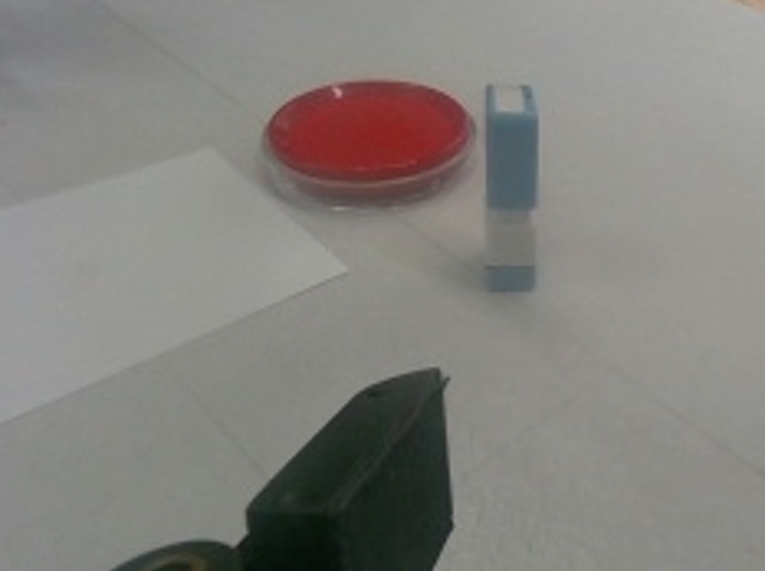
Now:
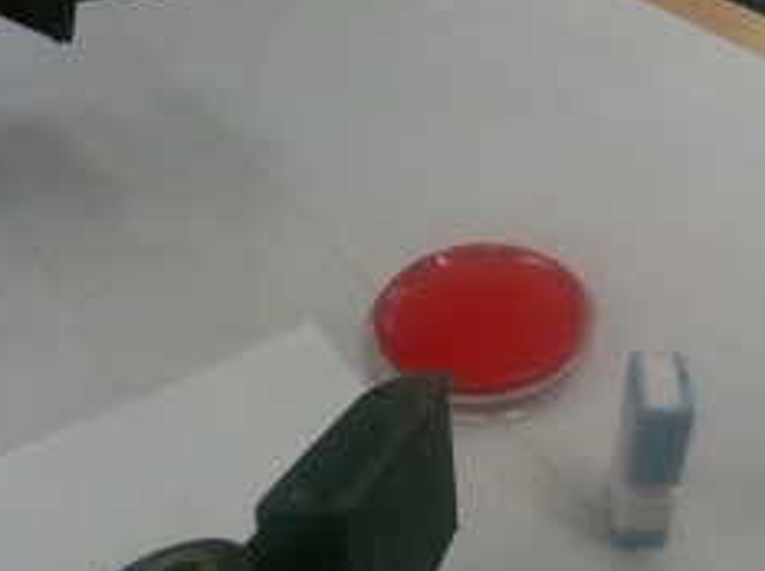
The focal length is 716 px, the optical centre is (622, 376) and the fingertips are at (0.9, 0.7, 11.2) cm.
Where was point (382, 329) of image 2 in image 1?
[275, 137]
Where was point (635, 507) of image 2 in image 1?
[498, 234]
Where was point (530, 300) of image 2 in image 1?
[416, 118]
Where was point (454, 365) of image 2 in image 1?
[344, 164]
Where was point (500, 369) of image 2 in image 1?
[387, 166]
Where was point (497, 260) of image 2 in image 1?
[387, 91]
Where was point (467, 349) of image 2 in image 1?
[357, 153]
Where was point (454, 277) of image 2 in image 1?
[346, 102]
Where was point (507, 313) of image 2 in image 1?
[395, 129]
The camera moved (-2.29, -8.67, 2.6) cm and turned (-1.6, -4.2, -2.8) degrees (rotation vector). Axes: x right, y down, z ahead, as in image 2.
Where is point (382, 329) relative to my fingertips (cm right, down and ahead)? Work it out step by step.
In image 1: (275, 137)
Lens distortion: small
Without the rotation = (275, 137) rotated by (1.6, 4.2, 2.8) degrees = (347, 107)
Disparity in y = 107 - 329 = -222 px
Pixels from centre = 107 - 376 = -269 px
Depth = (focal length * move down - pixels from centre * move ahead) / disparity = (716 * (-8.67) - (-269) * 2.6) / (-222) = (-6207.72 - (-699.4)) / (-222) = -5508.32 / (-222) = 24.8 cm
Right of the camera = (x - centre x) * depth / focal length = (382 - 622) * 24.8 / 716 = -8.3 cm
Down from the camera = (y - centre y) * depth / focal length = (329 - 376) * 24.8 / 716 = -1.6 cm
Offset = (right, down, depth) - fingertips = (-8.3, -1.6, 24.8) - (0.9, 0.7, 11.2) = (-9.2, -2.3, 13.6) cm
Between the fingers? no
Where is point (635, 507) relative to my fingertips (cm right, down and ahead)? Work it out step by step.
In image 1: (498, 234)
Lens distortion: small
Without the rotation = (498, 234) rotated by (1.6, 4.2, 2.8) degrees = (558, 210)
Disparity in y = 210 - 507 = -297 px
Pixels from centre = 210 - 376 = -166 px
Depth = (focal length * move down - pixels from centre * move ahead) / disparity = (716 * (-8.67) - (-166) * 2.6) / (-297) = (-6207.72 - (-431.6)) / (-297) = -5776.12 / (-297) = 19.4 cm
Right of the camera = (x - centre x) * depth / focal length = (635 - 622) * 19.4 / 716 = 0.4 cm
Down from the camera = (y - centre y) * depth / focal length = (507 - 376) * 19.4 / 716 = 3.5 cm
Offset = (right, down, depth) - fingertips = (0.4, 3.5, 19.4) - (0.9, 0.7, 11.2) = (-0.5, 2.8, 8.2) cm
Between the fingers? no
